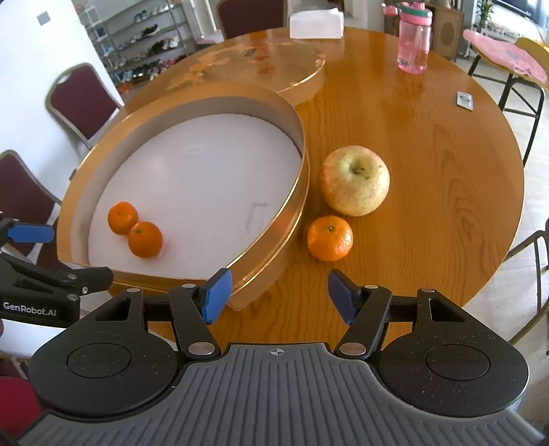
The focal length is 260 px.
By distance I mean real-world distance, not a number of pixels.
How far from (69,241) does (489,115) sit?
77.2 centimetres

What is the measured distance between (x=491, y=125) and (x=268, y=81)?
17.41 inches

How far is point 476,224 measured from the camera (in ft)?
0.85

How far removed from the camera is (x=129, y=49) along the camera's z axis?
2297mm

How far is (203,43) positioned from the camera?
93.96 inches

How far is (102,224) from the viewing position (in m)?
0.33

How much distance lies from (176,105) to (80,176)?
20.7cm

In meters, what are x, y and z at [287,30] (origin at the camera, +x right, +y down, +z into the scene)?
(0.022, -0.641, 0.701)

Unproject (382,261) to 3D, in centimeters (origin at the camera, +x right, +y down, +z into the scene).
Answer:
(11.0, 4.6, 26.0)

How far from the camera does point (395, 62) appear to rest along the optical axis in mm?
496

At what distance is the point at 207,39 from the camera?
234.4 centimetres

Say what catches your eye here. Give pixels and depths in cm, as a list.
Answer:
- tabletop (429, 144): 33.9 cm
- box lid (260, 65): 46.1 cm
- pink bottle (413, 41): 40.0 cm
- apple (355, 180): 24.4 cm
- small card (465, 100): 39.1 cm

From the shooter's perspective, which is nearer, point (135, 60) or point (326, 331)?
point (326, 331)

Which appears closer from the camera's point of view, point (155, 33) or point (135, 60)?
point (155, 33)

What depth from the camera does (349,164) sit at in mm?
255

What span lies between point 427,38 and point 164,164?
1.911ft

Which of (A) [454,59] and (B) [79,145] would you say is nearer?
(B) [79,145]

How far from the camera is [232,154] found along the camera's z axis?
0.36 meters
